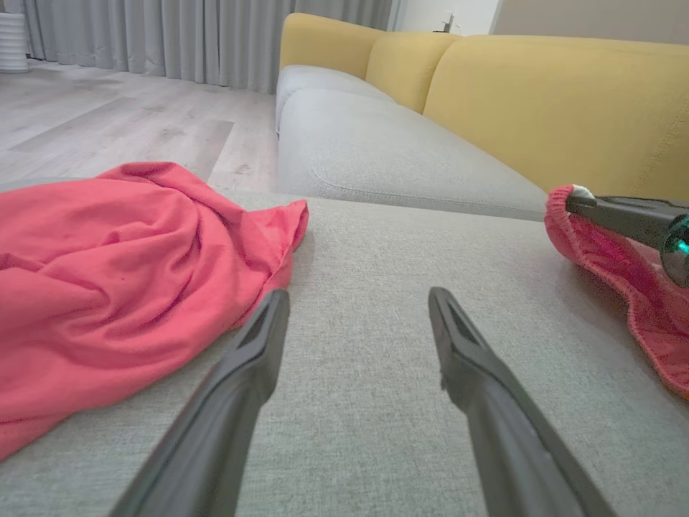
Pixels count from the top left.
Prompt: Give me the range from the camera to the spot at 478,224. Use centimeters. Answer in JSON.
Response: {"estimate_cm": 41.7}

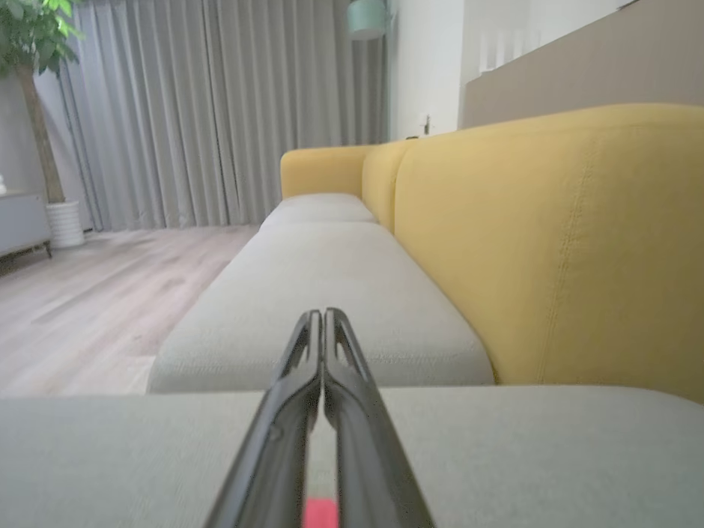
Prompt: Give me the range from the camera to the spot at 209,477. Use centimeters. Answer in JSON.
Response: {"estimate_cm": 27.9}

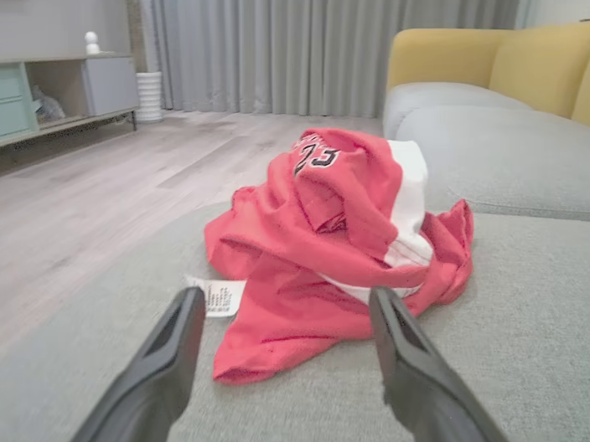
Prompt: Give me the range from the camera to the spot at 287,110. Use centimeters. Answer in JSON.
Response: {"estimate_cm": 379.2}

